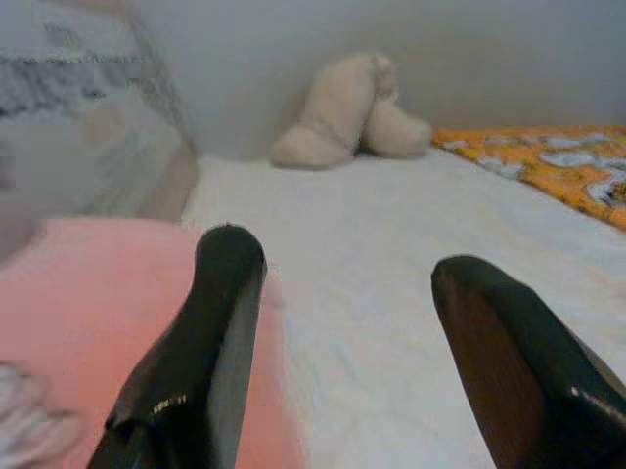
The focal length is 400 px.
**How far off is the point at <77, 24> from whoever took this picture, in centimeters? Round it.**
67

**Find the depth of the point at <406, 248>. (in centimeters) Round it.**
67

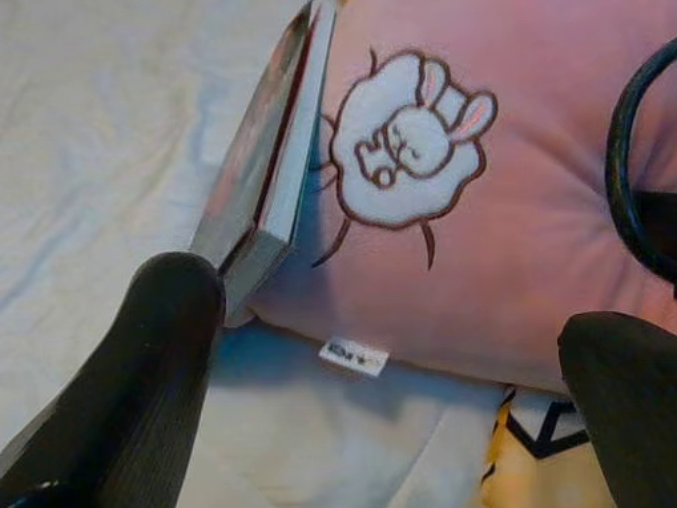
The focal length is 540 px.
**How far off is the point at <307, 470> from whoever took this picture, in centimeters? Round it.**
25

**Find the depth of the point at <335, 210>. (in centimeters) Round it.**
23

